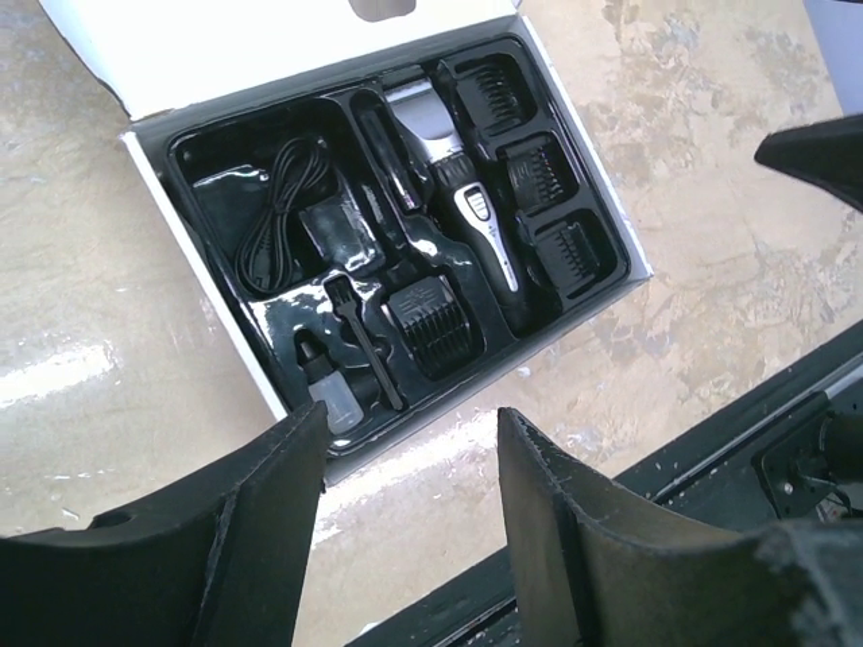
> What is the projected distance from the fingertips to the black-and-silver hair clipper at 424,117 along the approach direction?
Roughly 24.9 centimetres ahead of the tips.
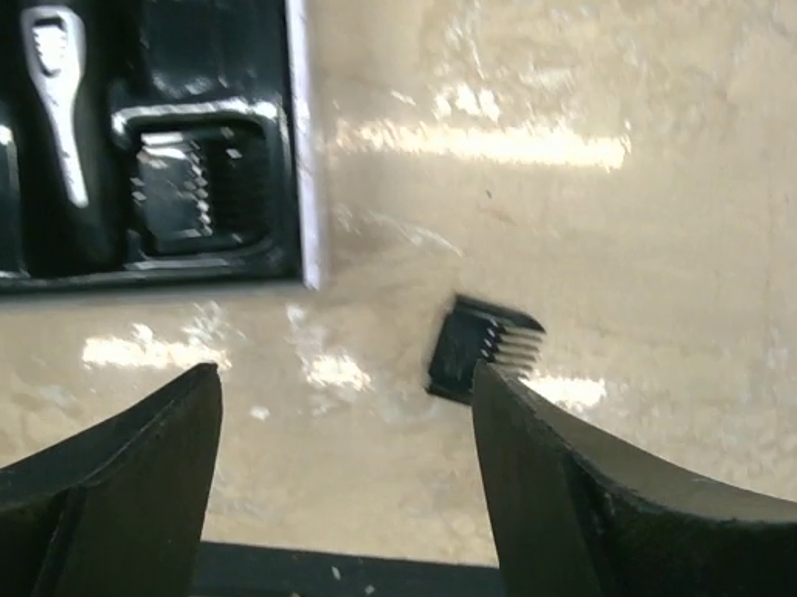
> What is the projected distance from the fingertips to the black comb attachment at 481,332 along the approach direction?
Roughly 8.9 centimetres ahead of the tips.
